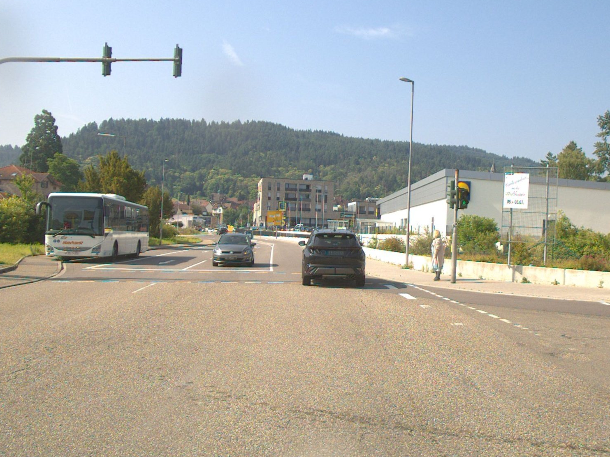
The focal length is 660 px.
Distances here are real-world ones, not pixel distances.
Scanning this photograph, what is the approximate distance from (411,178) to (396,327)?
18986mm

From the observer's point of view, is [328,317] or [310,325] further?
[328,317]

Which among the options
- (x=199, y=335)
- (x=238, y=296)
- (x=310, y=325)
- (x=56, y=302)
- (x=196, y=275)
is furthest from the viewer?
(x=196, y=275)

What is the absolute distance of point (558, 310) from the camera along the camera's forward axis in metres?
13.7

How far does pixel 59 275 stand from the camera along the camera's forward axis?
74.8 ft

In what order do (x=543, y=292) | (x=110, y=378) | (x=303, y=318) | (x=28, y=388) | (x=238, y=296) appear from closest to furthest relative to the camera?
1. (x=28, y=388)
2. (x=110, y=378)
3. (x=303, y=318)
4. (x=238, y=296)
5. (x=543, y=292)

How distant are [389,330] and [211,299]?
571cm

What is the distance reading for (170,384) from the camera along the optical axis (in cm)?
681

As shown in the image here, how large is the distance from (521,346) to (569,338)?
4.05ft

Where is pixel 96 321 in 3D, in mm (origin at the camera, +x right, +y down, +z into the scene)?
(-3510, 1500, 11399)

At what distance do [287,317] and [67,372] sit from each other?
557 centimetres

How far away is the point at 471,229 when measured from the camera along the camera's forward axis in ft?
185

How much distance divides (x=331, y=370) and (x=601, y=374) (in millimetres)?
3153

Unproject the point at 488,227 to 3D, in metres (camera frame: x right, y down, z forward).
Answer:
(15.77, -0.04, 56.47)

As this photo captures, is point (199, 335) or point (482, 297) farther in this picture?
point (482, 297)

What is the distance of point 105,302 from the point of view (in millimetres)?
14539

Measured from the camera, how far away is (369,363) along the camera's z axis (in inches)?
315

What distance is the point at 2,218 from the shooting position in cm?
3884

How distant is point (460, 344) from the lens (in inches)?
370

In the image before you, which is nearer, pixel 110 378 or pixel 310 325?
pixel 110 378

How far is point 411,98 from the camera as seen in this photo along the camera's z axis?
29370 mm

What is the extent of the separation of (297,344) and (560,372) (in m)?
3.52

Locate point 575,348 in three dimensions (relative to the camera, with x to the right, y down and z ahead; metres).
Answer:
(3.86, 1.63, 9.27)
